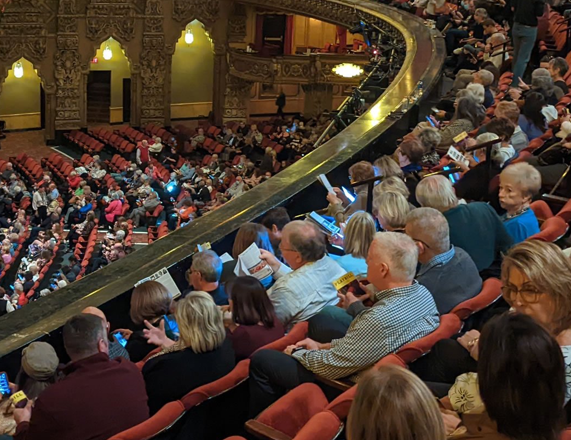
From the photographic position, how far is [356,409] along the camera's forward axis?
256 centimetres

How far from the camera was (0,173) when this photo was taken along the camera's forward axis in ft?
61.3

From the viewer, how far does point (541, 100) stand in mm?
7983

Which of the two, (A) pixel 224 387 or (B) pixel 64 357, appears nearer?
(A) pixel 224 387

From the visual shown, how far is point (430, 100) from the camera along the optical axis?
9.08 meters

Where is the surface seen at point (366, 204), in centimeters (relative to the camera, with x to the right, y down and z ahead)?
(52, -11, 653)

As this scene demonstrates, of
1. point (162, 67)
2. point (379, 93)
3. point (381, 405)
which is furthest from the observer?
point (162, 67)

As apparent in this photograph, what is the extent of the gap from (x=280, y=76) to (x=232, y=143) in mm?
2735

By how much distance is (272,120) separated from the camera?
76.0ft

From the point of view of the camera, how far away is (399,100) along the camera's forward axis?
8443 millimetres

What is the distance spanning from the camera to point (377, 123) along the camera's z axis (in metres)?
7.77

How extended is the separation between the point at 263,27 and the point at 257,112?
2.36 meters

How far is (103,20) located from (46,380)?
20.4 metres

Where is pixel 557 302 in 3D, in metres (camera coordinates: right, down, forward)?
(0.86, 0.26, 3.33)

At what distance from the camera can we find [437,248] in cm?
463

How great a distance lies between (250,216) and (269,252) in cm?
73

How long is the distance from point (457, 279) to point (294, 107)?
68.3 feet

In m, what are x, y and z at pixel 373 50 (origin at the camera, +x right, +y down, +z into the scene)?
(1.24, -2.41, 14.08)

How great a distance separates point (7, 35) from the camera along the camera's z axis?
73.8 feet

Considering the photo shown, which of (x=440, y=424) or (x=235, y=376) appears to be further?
(x=235, y=376)

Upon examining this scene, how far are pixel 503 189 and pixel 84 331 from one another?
2586 mm

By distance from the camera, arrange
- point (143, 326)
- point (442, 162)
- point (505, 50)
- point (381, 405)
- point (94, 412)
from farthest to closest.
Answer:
point (505, 50)
point (442, 162)
point (143, 326)
point (94, 412)
point (381, 405)
